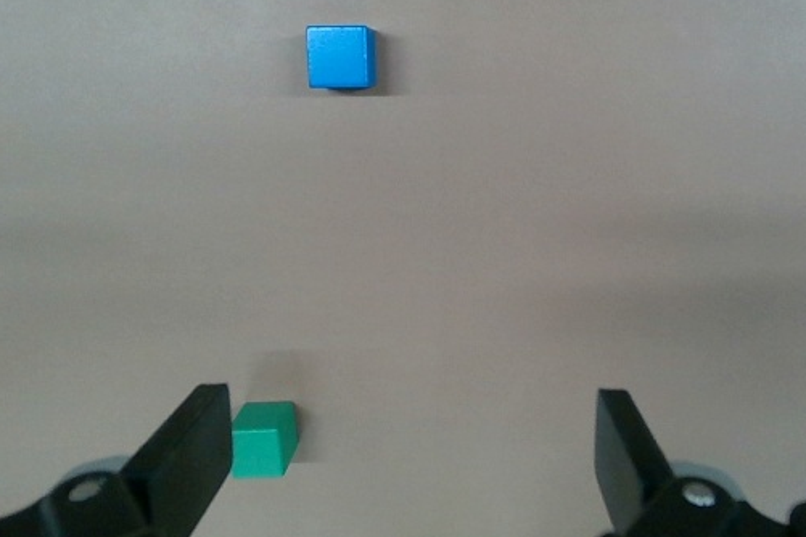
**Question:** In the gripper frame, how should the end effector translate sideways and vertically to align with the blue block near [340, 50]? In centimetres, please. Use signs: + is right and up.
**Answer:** [-8.4, 12.3]

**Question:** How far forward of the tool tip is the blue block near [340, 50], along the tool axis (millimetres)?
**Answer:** 362

